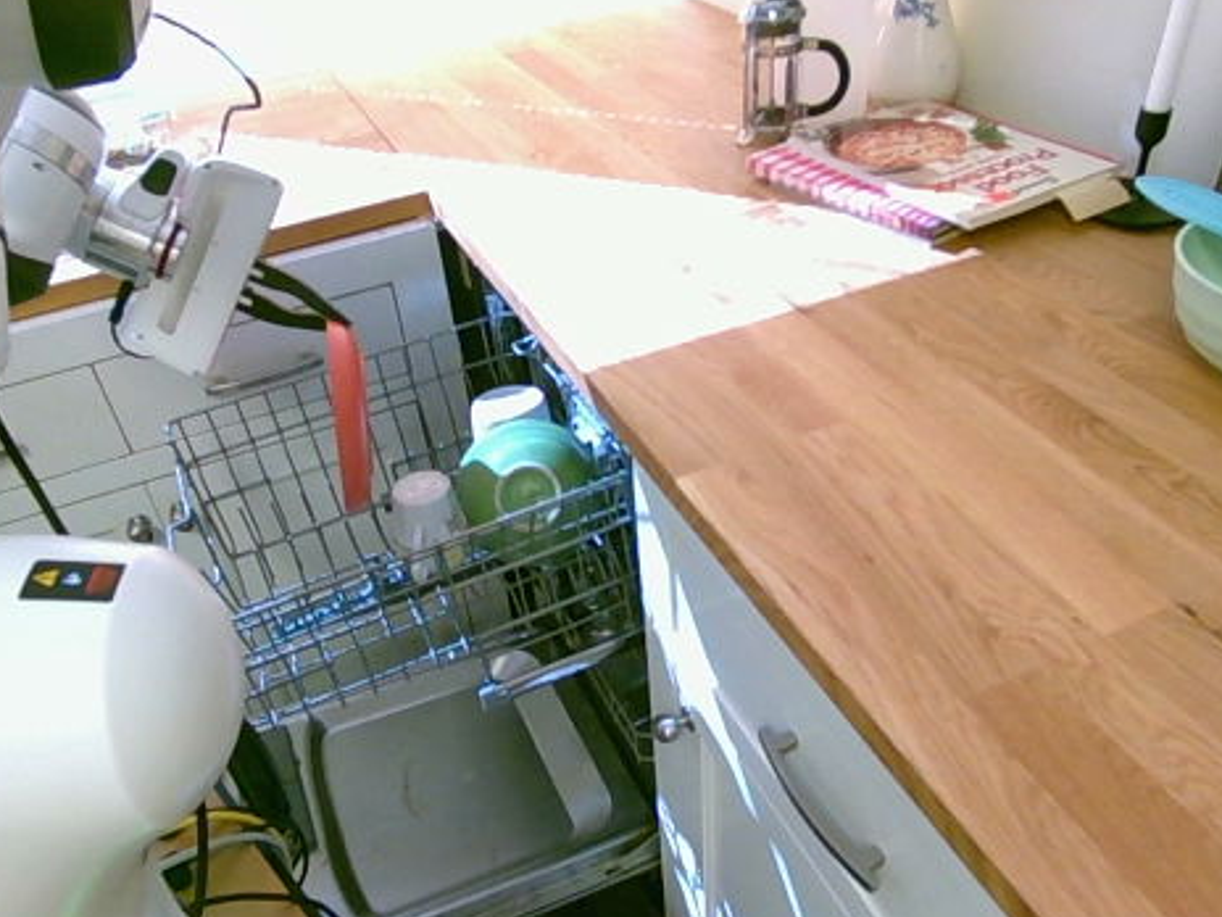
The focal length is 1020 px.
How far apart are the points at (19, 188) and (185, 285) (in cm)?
17.5
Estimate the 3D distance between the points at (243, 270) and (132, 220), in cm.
9.7
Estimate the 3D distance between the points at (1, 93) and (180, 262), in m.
0.289
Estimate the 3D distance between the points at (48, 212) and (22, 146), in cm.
4.8
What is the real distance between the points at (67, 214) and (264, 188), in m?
0.167
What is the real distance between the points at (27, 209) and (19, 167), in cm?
3.0
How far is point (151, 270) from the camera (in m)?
0.899
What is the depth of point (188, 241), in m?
0.904
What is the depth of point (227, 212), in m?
0.899
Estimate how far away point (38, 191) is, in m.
0.765
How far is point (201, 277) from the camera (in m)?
0.915
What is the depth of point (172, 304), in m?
0.921
